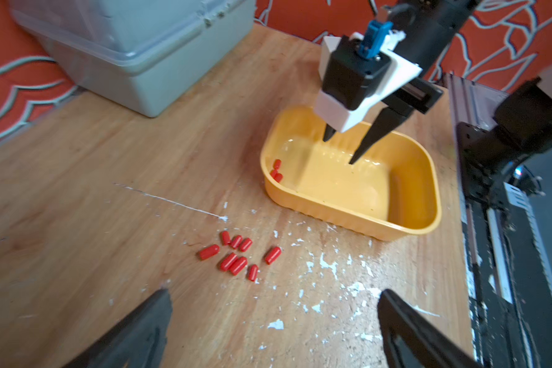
The lateral and vertical move bringing the gripper in line with the storage box at [136, 49] is 186 mm left and 109 mm up.
In camera coordinates, the storage box at [136, 49] has a depth of 288 mm.
